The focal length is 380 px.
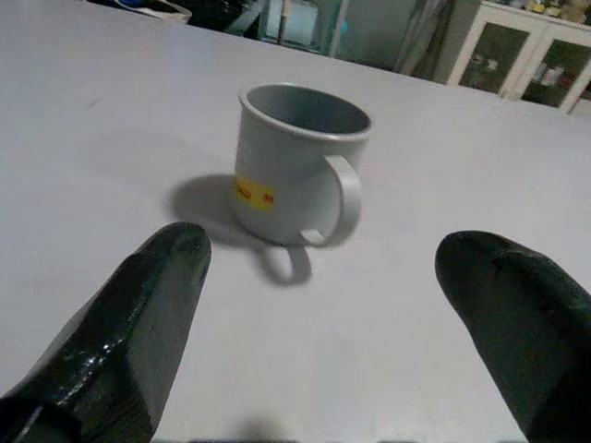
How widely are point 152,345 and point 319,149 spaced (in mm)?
145

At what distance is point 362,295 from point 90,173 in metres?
0.198

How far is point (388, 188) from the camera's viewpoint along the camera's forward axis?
326 millimetres

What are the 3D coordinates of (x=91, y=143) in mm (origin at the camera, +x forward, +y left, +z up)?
(284, 156, 57)

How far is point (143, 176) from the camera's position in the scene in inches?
10.38

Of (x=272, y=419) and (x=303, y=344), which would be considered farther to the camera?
(x=303, y=344)

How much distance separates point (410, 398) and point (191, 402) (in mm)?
95

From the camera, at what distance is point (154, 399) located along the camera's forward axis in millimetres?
70

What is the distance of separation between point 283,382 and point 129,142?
0.746 ft

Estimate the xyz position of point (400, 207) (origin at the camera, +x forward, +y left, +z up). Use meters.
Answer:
(0.304, -0.086, 0.009)

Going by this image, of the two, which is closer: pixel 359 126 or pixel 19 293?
pixel 19 293

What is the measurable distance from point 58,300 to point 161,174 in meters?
0.121

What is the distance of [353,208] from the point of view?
185mm

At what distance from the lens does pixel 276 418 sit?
0.487ft

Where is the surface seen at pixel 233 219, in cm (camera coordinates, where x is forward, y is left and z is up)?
(24.6, 4.1, -0.1)

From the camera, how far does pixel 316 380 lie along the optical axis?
16.5cm

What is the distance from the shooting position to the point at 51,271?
7.17 inches

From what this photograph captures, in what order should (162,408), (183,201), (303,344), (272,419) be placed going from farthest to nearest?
1. (183,201)
2. (303,344)
3. (272,419)
4. (162,408)

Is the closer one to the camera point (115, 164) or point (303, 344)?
point (303, 344)

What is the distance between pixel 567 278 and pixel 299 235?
164mm

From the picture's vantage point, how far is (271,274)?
213mm

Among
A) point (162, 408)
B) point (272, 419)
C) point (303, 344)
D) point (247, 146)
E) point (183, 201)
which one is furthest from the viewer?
point (183, 201)

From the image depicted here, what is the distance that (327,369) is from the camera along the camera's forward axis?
170mm
